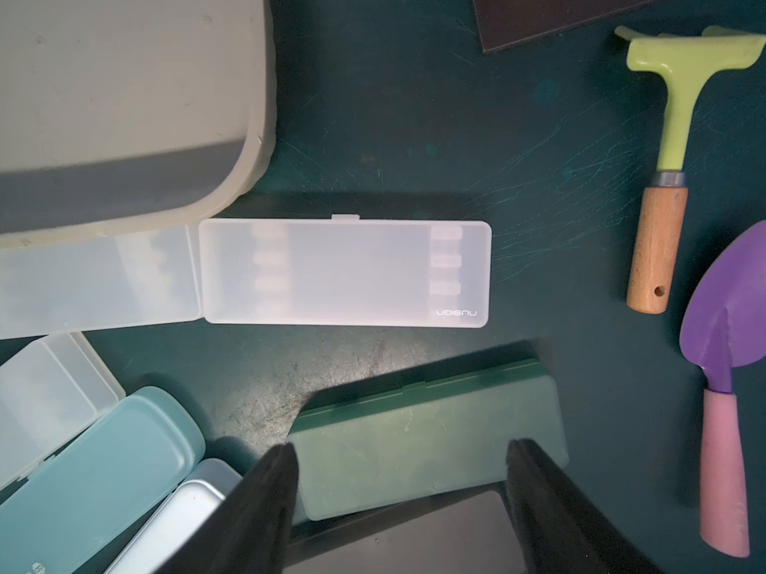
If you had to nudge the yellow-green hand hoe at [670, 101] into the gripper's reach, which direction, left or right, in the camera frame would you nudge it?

left

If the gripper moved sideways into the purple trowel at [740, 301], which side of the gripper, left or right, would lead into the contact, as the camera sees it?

right

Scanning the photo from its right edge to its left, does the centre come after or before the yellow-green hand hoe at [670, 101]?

after

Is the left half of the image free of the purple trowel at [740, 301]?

yes

